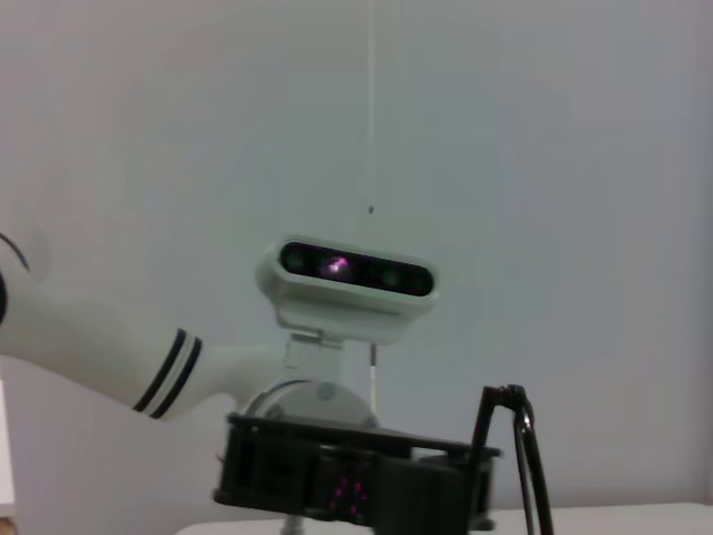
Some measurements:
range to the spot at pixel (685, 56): 0.74m
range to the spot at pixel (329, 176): 0.71m
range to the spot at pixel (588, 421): 0.77m
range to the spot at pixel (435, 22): 0.70m
